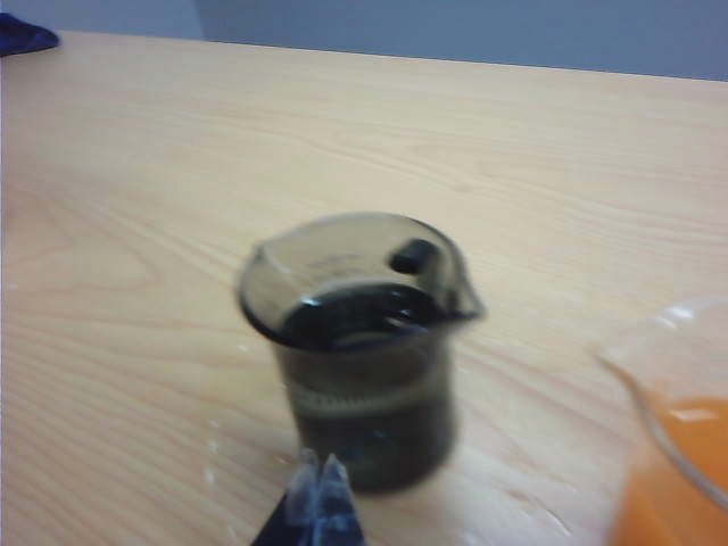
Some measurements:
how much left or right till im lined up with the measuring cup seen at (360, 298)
4 millimeters right
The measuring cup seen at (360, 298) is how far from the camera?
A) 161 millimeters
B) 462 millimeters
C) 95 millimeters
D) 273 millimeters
A)
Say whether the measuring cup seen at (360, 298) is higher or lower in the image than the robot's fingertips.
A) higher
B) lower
A)
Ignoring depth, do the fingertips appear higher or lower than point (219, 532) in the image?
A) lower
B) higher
B)
